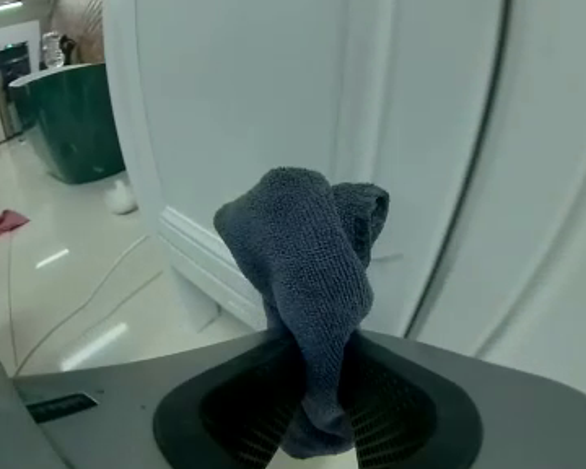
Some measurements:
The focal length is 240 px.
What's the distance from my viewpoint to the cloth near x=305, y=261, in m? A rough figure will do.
That's 0.08 meters.
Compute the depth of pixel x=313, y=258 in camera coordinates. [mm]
I'd estimate 79 millimeters.
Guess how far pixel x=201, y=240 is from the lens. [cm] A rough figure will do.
Looks like 22 centimeters.
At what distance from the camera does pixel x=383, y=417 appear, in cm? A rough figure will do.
It's about 7 centimeters away.
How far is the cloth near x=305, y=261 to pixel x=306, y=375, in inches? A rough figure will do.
They're about 2 inches apart.
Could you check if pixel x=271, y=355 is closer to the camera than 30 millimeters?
No
